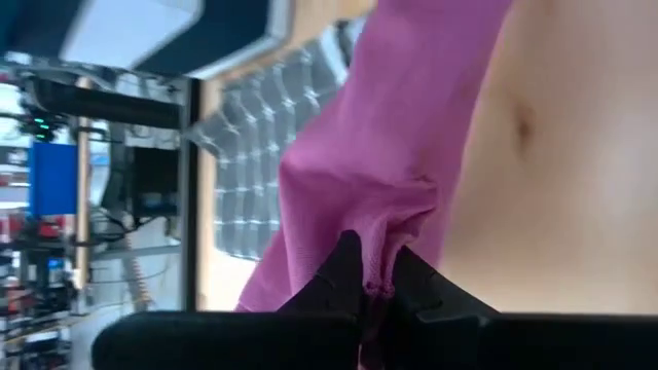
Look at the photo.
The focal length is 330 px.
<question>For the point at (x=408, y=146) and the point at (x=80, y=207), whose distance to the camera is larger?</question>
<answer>point at (x=80, y=207)</answer>
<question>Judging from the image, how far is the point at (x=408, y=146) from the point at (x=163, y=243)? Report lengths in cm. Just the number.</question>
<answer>338.6</answer>
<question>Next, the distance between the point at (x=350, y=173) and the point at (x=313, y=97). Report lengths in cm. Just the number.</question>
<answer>17.9</answer>
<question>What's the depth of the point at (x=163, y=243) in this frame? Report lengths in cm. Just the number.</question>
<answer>306.4</answer>
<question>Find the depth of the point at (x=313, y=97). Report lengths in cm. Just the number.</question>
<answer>27.9</answer>
